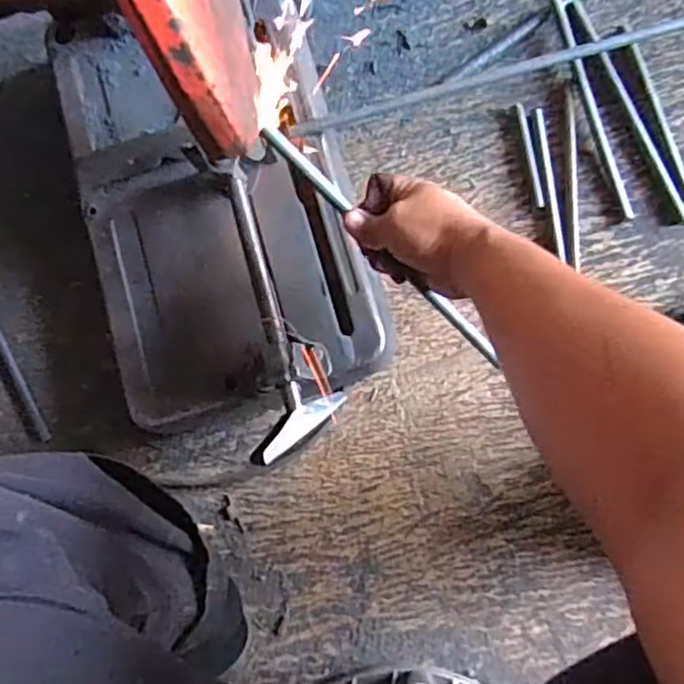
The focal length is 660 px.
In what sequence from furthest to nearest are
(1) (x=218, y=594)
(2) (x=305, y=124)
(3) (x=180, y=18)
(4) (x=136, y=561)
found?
(2) (x=305, y=124) → (1) (x=218, y=594) → (4) (x=136, y=561) → (3) (x=180, y=18)

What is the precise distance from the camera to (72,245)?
745 millimetres

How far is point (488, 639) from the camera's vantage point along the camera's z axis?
0.63 meters

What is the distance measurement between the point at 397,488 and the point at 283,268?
24.1 cm

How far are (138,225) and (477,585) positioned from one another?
0.48 m

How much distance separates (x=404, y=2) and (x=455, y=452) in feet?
1.58

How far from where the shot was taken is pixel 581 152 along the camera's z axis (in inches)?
25.90

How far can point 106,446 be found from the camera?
707 mm

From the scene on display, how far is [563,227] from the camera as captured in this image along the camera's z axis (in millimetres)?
650

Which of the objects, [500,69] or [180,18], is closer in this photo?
[180,18]

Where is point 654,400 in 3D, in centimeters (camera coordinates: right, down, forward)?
(12.4, 2.3, 26.1)

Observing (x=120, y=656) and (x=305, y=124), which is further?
(x=305, y=124)

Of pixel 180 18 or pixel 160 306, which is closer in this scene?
pixel 180 18

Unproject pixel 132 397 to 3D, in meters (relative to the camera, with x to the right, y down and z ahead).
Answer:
(-0.195, 0.051, 0.631)

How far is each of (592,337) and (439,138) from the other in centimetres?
44.0

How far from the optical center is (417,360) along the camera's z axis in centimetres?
66.8

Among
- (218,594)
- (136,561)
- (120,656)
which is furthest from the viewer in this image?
(218,594)

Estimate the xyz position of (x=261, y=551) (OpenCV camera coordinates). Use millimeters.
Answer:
(-79, 208, 670)

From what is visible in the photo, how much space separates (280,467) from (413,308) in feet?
0.69

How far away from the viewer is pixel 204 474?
0.69 m

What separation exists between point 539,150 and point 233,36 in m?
0.41

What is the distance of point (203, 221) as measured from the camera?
640mm

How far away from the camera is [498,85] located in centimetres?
68.0
